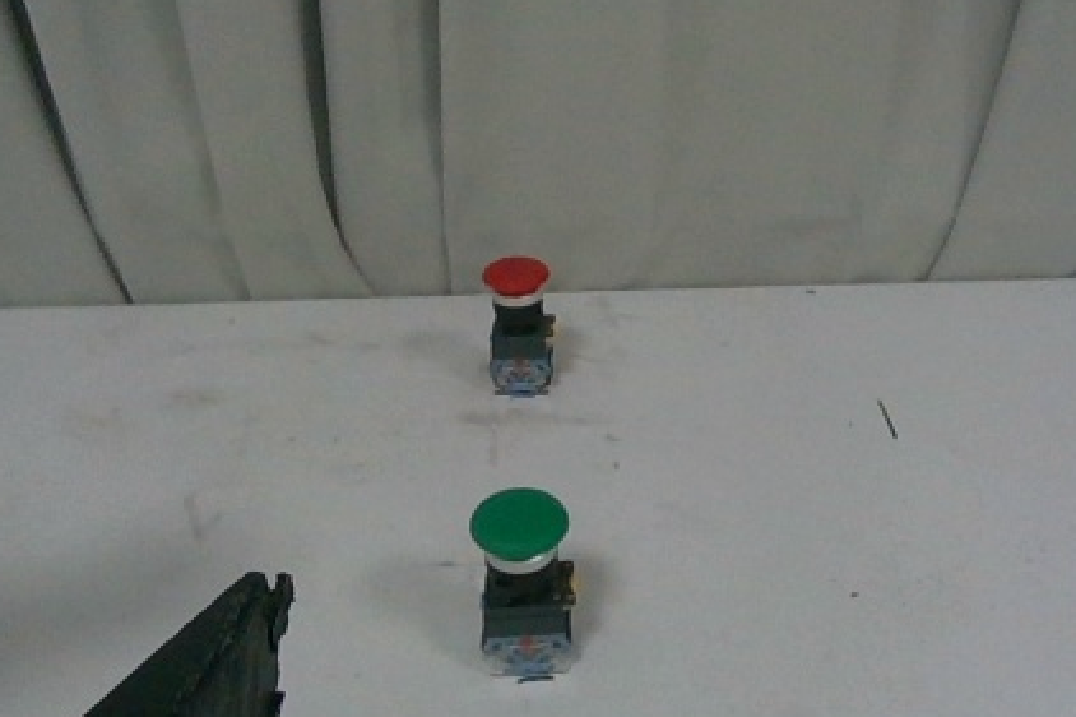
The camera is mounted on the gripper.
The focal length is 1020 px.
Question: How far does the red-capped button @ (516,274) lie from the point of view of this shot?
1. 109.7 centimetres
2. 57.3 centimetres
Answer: 2

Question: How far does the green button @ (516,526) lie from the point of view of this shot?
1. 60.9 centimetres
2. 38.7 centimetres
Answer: 2

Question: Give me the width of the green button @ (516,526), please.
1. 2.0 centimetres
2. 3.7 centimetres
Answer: 2

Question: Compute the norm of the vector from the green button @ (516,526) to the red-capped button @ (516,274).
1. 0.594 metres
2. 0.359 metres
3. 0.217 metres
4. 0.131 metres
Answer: 3

